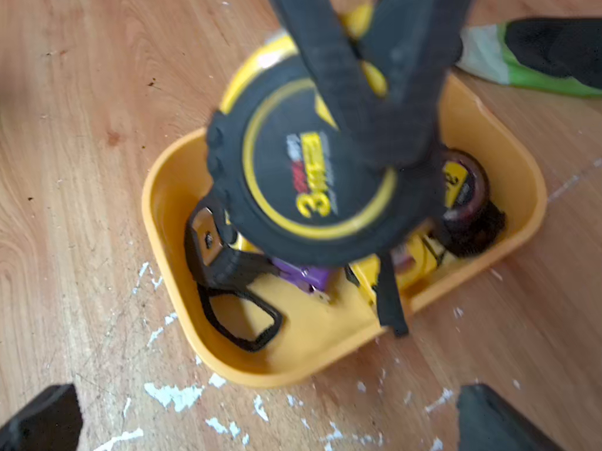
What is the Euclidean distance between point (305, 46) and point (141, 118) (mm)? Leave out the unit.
316

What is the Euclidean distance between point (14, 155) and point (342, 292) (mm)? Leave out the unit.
304

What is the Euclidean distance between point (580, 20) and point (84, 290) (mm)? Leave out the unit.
511

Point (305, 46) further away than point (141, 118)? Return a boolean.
False

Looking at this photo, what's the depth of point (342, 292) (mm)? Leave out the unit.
294

